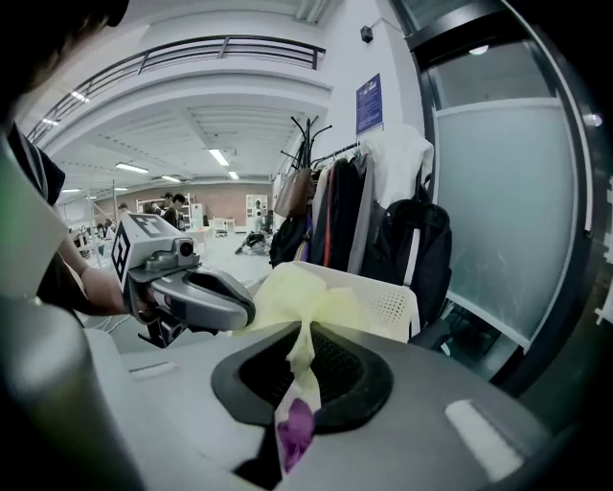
(1) Along the viewing direction, how far away is the coat rack at (306, 145)? I need it in inches. Number only.
Solution: 33.9
(2) Along the viewing direction, how far away is the surface at (273, 126)? I need it in inches. Number only.
Solution: 85.7
(3) Along the viewing direction, how far away is the surface at (385, 228)? I need it in inches. Number only.
Solution: 19.2
(4) Along the viewing direction, how far away is the surface at (263, 336)? I need it in inches. Number only.
Solution: 3.0
(5) Along the viewing direction, how far away is the surface at (217, 155)? I need it in inches. Number only.
Solution: 105.2
(6) Along the viewing direction, how far away is the surface at (363, 142)? I need it in inches. Number only.
Solution: 28.5
(7) Say the depth of the surface at (346, 119). I need it in inches. Number only.
Solution: 41.3
